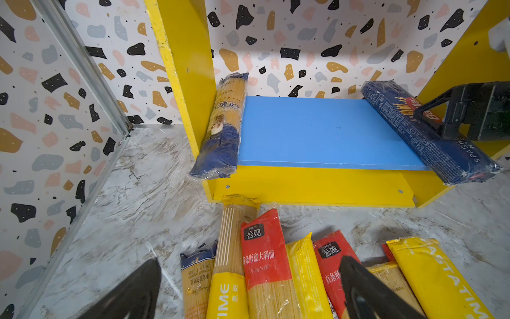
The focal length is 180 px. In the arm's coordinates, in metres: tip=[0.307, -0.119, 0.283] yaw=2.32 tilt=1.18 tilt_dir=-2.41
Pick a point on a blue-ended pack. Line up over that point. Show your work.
Blue-ended pack: at (457, 161)
Where the gripper would land: (245, 312)
Error right in the image ≈ 0.331 m
Error up in the image ≈ 0.165 m
Image right, in the arm's axes = (cos(yaw), sin(yaw)) = (cos(2.32), sin(2.32)) = (-0.681, 0.732)
Image up, in the arm's axes = (-sin(yaw), cos(yaw)) = (-0.732, -0.681)
Move = error right · image right + error up · image up = 0.331 · (-0.681, 0.732) + 0.165 · (-0.732, -0.681) = (-0.346, 0.130) m
New position = tip + move = (0.307, -0.119) + (-0.346, 0.130) = (-0.039, 0.011) m
Distance to move = √((-0.346)² + 0.130²) = 0.370 m
Lined up to begin with (within 0.02 m)? 0.370 ≥ 0.02, so no
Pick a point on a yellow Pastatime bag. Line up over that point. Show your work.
Yellow Pastatime bag: at (445, 295)
Where the gripper would land: (245, 312)
Error right in the image ≈ 0.311 m
Error up in the image ≈ 0.016 m
Image right, in the arm's axes = (cos(yaw), sin(yaw)) = (cos(2.32), sin(2.32)) = (-0.681, 0.732)
Image up, in the arm's axes = (-sin(yaw), cos(yaw)) = (-0.732, -0.681)
Move = error right · image right + error up · image up = 0.311 · (-0.681, 0.732) + 0.016 · (-0.732, -0.681) = (-0.224, 0.217) m
New position = tip + move = (0.307, -0.119) + (-0.224, 0.217) = (0.083, 0.098) m
Distance to move = √((-0.224)² + 0.217²) = 0.312 m
Lined up to begin with (within 0.02 m)? 0.312 ≥ 0.02, so no
